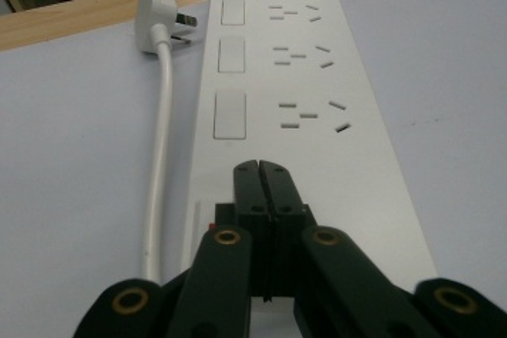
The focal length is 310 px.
If I crop a thin strip at a time from the left side, which of the plug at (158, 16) or the power strip stays in the picture longer?
Answer:
the power strip
To slide the plug toward the power strip, which way should I push it, right or left, from the camera's view?
Answer:
right
